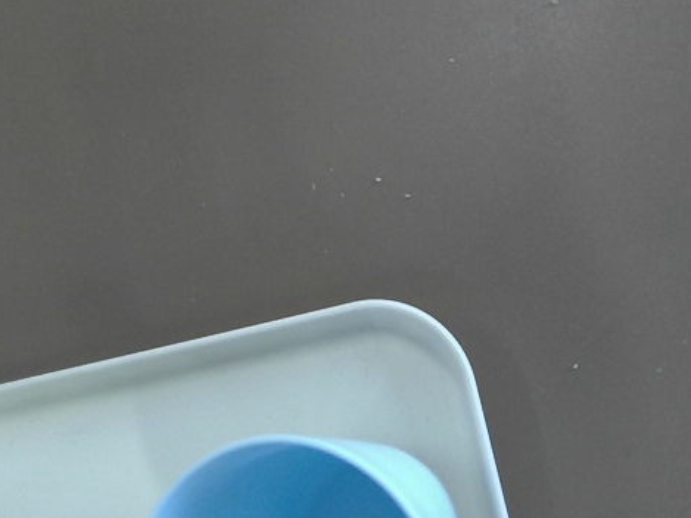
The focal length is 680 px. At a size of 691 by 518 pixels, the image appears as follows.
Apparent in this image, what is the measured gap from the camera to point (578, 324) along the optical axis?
0.236m

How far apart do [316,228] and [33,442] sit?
5.29 inches

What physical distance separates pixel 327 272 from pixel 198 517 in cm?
9.3

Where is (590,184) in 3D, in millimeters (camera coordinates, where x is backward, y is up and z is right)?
(-241, 27, 88)

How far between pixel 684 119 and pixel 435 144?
0.090 metres

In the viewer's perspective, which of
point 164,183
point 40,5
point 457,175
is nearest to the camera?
point 457,175

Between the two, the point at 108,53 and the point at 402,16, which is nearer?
the point at 402,16

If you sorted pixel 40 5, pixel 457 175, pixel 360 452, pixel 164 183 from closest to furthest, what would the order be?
pixel 360 452
pixel 457 175
pixel 164 183
pixel 40 5

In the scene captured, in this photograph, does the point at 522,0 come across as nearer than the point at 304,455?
No

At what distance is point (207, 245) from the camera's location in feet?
0.875

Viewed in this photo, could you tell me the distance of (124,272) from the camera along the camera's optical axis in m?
0.272

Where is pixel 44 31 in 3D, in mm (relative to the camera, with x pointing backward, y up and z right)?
(-294, 97, -128)

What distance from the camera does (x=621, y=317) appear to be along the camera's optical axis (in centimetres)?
23.3

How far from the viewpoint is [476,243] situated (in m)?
0.246

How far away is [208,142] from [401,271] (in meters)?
0.093

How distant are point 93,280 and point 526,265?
0.167 metres

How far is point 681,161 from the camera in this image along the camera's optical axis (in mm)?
235

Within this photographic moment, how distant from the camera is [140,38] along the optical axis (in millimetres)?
284

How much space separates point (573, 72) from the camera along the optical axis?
0.810ft

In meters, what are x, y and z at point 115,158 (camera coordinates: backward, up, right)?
(-0.279, 0.041, -0.093)

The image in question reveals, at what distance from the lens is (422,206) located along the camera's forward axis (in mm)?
252

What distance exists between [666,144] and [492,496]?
13.7 cm
